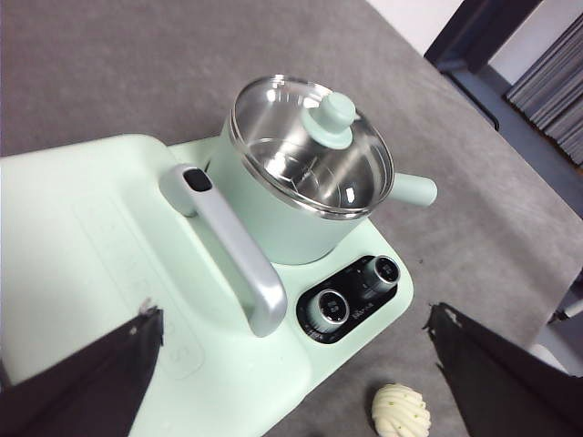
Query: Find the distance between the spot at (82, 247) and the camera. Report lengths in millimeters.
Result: 283 mm
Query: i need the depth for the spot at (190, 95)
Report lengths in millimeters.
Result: 544 mm
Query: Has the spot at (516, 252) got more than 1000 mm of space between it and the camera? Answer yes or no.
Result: no
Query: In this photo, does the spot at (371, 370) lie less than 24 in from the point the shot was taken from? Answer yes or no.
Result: yes
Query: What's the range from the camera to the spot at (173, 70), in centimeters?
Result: 56 cm
